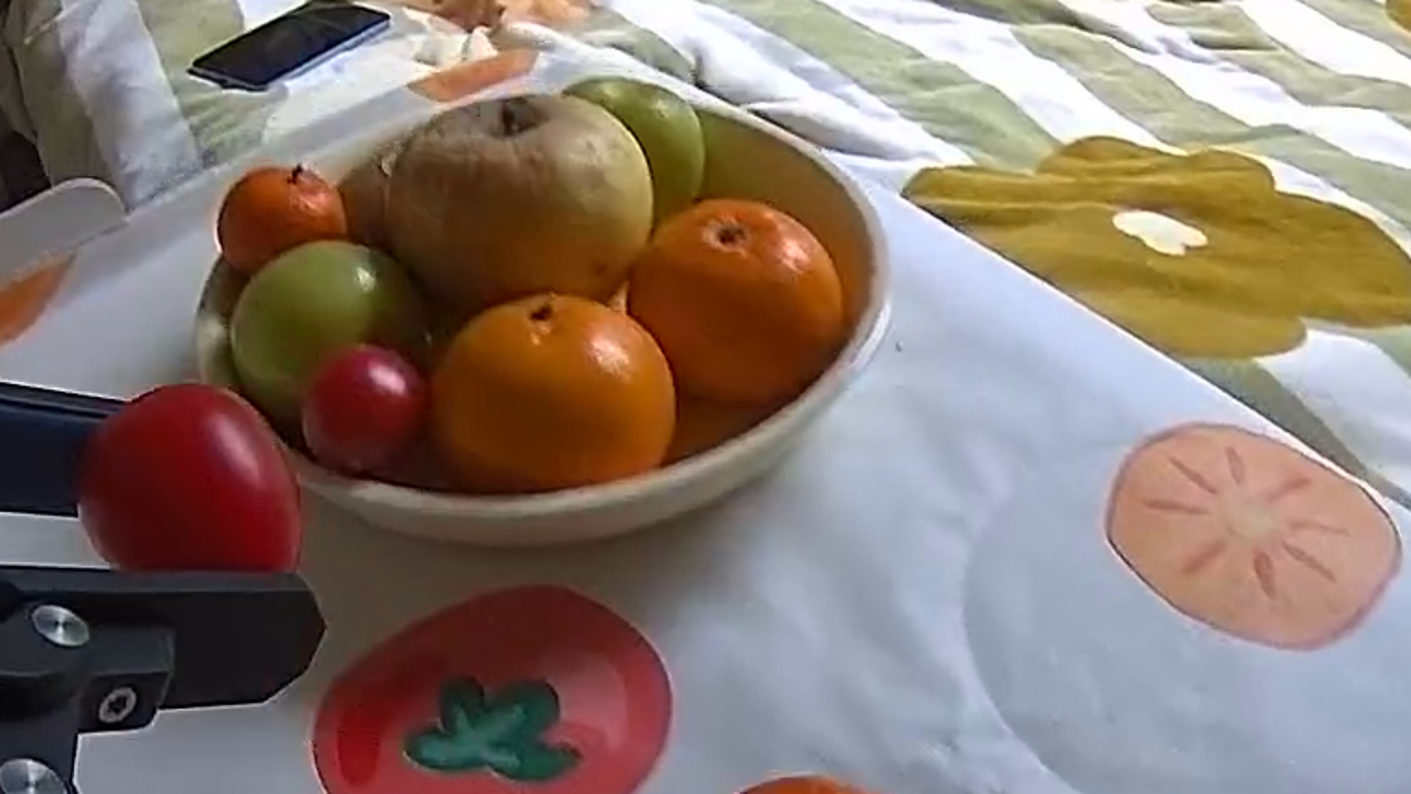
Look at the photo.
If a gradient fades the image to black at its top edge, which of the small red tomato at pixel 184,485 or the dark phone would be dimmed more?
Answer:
The dark phone
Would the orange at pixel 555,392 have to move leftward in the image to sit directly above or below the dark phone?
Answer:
Yes
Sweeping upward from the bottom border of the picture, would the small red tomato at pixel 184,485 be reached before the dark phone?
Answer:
Yes
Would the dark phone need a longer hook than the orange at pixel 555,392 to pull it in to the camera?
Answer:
Yes
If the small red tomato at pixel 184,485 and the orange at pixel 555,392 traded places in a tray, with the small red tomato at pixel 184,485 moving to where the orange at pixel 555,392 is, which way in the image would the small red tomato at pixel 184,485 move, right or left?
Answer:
Right
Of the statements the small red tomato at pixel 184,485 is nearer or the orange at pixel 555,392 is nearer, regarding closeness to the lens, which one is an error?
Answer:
The orange is nearer
